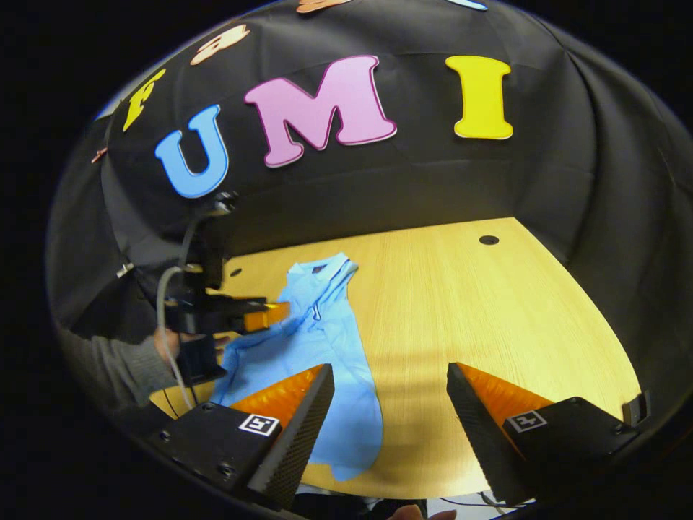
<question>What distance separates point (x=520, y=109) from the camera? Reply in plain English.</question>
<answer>344 mm from the camera.</answer>
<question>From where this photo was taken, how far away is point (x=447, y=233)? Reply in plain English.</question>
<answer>About 604 mm.</answer>
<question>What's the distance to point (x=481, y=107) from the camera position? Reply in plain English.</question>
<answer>I'd estimate 385 mm.</answer>
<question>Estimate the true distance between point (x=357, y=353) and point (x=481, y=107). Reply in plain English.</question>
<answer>The distance is about 673 mm.</answer>
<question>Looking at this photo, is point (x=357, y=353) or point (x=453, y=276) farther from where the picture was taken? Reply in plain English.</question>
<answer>Point (x=453, y=276) lies farther out.</answer>
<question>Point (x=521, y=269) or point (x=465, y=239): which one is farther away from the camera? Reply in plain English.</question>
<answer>The farther one is point (x=465, y=239).</answer>
